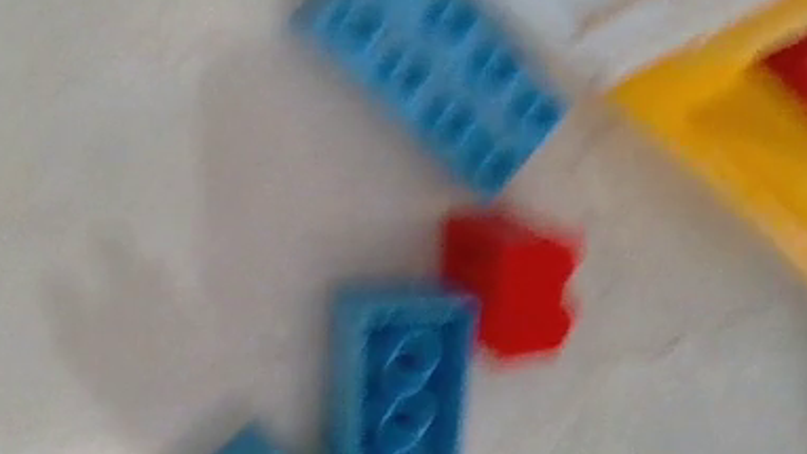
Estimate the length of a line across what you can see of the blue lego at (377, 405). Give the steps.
Physical size ~ 3.4 cm
Opposite edges: (331, 404), (462, 407)
Apparent size = sqrt((462 - 331)**2 + (407 - 404)**2) = 131 px
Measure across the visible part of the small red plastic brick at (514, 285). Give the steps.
Physical size ~ 2.7 cm
Opposite edges: (457, 285), (567, 285)
Apparent size = 567 - 457 = 110 px
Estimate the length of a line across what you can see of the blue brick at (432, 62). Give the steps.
Physical size ~ 3.0 cm
Opposite edges: (390, 109), (481, 9)
Apparent size = sqrt((481 - 390)**2 + (109 - 9)**2) = 135 px
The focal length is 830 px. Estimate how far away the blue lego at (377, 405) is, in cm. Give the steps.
Distance = focal length * physical size / apparent size = 830 * 3.4 / 131 = 21.5 cm
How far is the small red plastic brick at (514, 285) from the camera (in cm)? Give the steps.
Distance = focal length * physical size / apparent size = 830 * 2.7 / 110 = 20.4 cm
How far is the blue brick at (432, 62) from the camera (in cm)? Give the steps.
Distance = focal length * physical size / apparent size = 830 * 3.0 / 135 = 18.4 cm
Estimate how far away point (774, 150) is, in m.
0.197
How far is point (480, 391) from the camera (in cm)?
24.3
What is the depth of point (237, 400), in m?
0.222
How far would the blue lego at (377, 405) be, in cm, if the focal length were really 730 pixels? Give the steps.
Distance = focal length * physical size / apparent size = 730 * 3.4 / 131 = 18.9 cm
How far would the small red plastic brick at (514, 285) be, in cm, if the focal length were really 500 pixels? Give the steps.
Distance = focal length * physical size / apparent size = 500 * 2.7 / 110 = 12.3 cm
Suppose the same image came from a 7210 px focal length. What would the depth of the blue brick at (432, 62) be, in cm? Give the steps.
Distance = focal length * physical size / apparent size = 7210 * 3.0 / 135 = 160.2 cm
